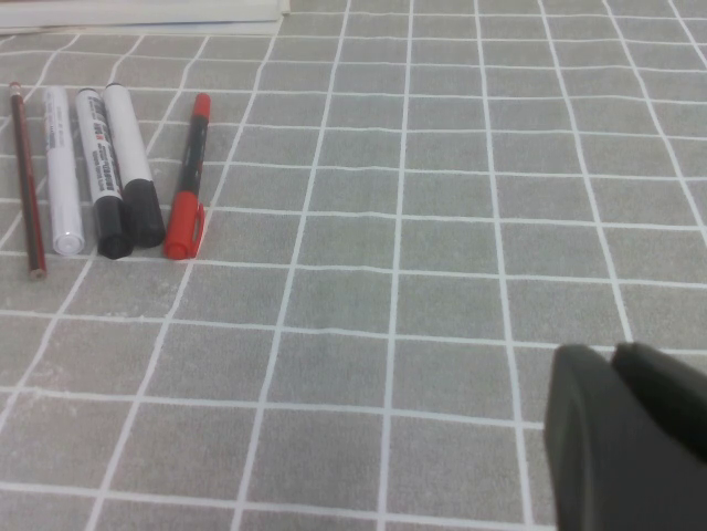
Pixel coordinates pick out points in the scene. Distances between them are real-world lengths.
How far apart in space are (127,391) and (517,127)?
0.839 feet

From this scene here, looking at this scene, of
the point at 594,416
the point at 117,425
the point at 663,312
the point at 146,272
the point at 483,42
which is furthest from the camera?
the point at 483,42

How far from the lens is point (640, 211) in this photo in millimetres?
328

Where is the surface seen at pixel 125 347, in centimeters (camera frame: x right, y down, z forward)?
(-9.0, 3.1, 27.6)

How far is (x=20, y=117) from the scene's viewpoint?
40.0 cm

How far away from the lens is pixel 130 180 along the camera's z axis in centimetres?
33.6

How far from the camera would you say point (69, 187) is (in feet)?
1.106

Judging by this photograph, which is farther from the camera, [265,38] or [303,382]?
[265,38]

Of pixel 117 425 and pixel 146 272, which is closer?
pixel 117 425

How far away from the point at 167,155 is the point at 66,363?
5.75 inches

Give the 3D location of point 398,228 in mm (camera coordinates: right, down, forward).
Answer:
(26, -22, 325)

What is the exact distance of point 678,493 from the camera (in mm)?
68

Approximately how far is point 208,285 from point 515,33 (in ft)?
0.981

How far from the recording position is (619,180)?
345 millimetres

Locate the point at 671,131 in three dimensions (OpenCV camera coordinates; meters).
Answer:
(0.183, -0.080, 0.377)

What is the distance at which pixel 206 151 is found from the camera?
1.238 feet

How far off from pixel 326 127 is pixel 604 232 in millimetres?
166

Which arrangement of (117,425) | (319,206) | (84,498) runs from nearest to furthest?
(84,498) < (117,425) < (319,206)

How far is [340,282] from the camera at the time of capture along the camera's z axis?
300mm

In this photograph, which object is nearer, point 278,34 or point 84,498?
point 84,498

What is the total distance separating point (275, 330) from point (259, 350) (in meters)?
0.012

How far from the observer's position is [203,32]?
1.582ft

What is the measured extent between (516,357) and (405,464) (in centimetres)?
6.5
